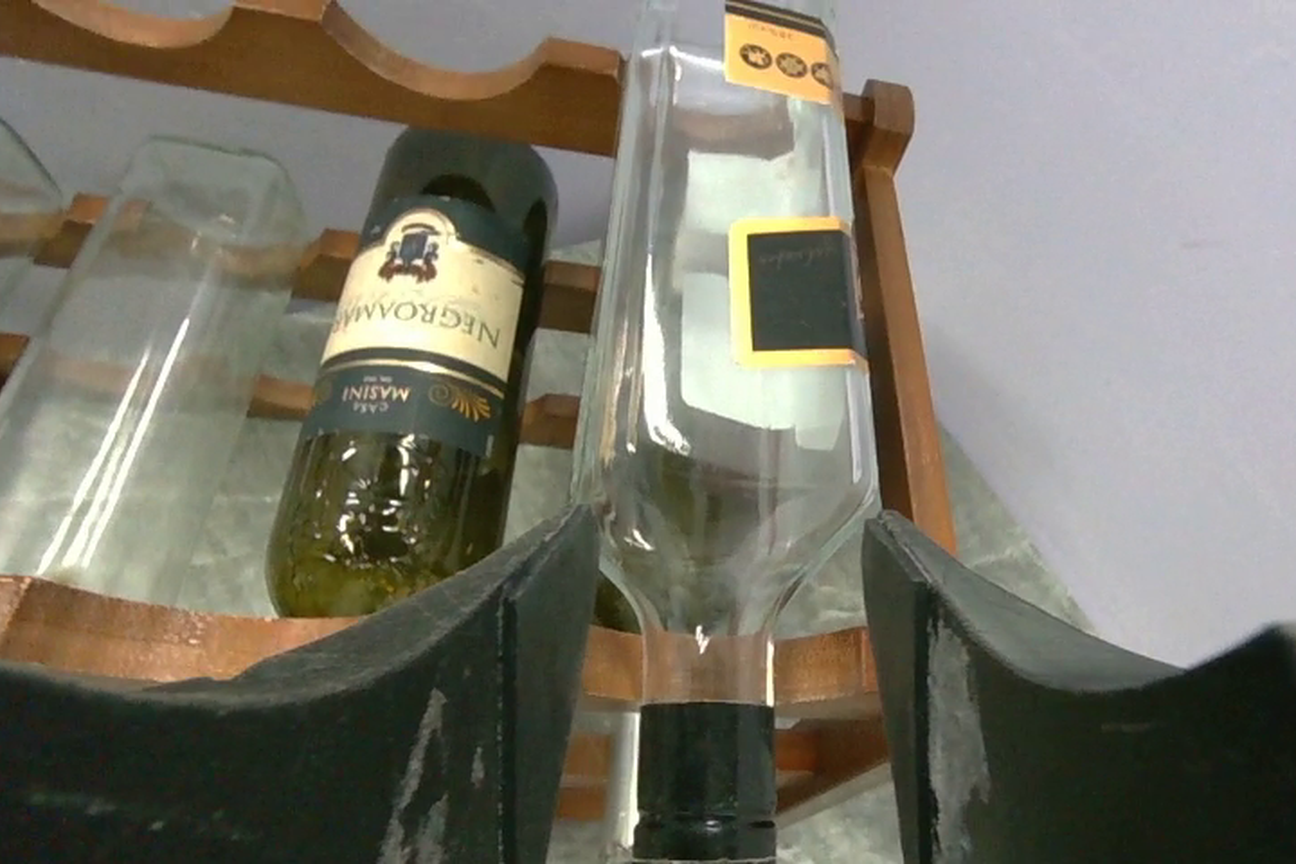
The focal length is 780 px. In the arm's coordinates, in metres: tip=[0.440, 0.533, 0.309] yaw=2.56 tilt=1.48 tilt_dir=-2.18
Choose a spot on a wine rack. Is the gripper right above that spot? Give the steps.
Wine rack: at (283, 53)
Where the gripper would land: (708, 577)
Gap right in the image ≈ -0.148 m
Gap up in the image ≈ 0.180 m
Image right, in the arm's axes = (cos(yaw), sin(yaw)) = (cos(2.56), sin(2.56)) = (-0.836, 0.549)
Image up, in the arm's axes = (-sin(yaw), cos(yaw)) = (-0.549, -0.836)
Move = gap right × image right + gap up × image up = -0.148 × (-0.836, 0.549) + 0.180 × (-0.549, -0.836) = (0.025, -0.232) m
New position = tip + move = (0.440, 0.533) + (0.025, -0.232) = (0.465, 0.301) m
Distance to move = √(0.025² + (-0.232)²) = 0.233 m
Lined up (within 0.02 m)? 0.233 ≥ 0.02, so no
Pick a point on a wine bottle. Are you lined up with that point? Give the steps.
Wine bottle: at (395, 499)
Where the gripper would land: (708, 577)
Gap right in the image ≈ -0.090 m
Gap up in the image ≈ 0.056 m
Image right, in the arm's axes = (cos(yaw), sin(yaw)) = (cos(2.56), sin(2.56)) = (-0.836, 0.549)
Image up, in the arm's axes = (-sin(yaw), cos(yaw)) = (-0.549, -0.836)
Move = gap right × image right + gap up × image up = -0.090 × (-0.836, 0.549) + 0.056 × (-0.549, -0.836) = (0.044, -0.096) m
New position = tip + move = (0.440, 0.533) + (0.044, -0.096) = (0.484, 0.437) m
Distance to move = √(0.044² + (-0.096)²) = 0.106 m
Lined up (within 0.02 m)? 0.106 ≥ 0.02, so no
